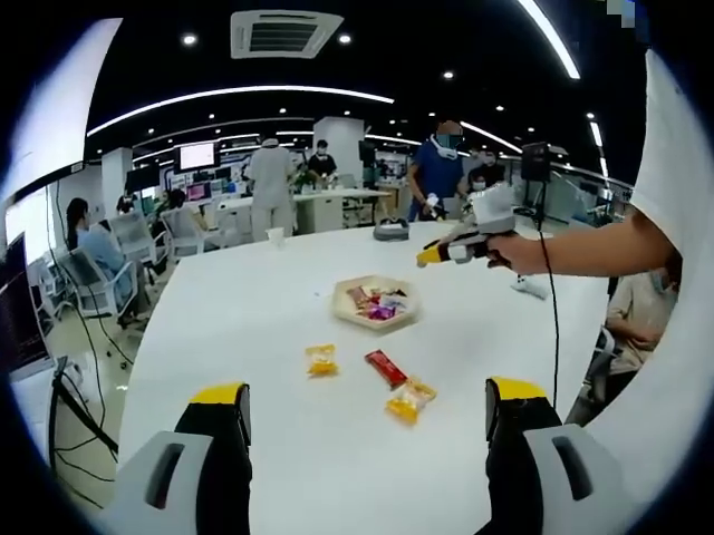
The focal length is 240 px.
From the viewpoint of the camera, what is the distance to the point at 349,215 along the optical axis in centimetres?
427.4

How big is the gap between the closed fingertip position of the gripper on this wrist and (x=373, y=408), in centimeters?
23.3

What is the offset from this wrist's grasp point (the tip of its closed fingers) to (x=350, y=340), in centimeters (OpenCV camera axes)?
(-2.2, 8.0, 32.3)

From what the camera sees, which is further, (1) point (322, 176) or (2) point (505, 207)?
(1) point (322, 176)

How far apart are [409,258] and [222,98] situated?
495.7 cm

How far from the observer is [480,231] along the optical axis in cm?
34.2

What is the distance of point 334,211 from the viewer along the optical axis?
296.0 cm

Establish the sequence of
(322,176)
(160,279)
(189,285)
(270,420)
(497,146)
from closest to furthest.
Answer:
1. (270,420)
2. (189,285)
3. (160,279)
4. (322,176)
5. (497,146)

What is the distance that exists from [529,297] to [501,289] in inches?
3.87

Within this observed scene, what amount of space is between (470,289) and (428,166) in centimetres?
126.6

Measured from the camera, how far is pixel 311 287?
64.6 centimetres

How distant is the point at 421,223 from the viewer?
1415mm

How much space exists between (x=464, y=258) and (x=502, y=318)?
0.844ft

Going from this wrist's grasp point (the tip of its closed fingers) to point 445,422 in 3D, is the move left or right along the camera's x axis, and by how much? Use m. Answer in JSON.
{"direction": "right", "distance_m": 0.120}

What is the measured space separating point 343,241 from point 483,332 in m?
0.73

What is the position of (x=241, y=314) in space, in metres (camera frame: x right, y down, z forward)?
(-0.292, 0.099, 0.508)

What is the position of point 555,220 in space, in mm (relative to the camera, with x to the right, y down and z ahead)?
(4559, -1275, 4155)

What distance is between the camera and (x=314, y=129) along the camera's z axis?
526.6cm

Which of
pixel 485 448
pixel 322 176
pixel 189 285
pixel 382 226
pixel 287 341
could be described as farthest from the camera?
pixel 322 176

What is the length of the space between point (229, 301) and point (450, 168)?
1654mm

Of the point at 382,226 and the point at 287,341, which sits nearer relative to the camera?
the point at 287,341

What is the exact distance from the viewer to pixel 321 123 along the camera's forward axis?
5000 mm

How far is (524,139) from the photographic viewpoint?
4232mm

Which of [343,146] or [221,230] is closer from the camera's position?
[221,230]

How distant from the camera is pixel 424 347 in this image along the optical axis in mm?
429

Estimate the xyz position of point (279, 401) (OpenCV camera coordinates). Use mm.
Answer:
(-128, 195, 305)

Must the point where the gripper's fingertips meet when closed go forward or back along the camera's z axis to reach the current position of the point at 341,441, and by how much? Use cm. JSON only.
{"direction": "forward", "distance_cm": 12.8}
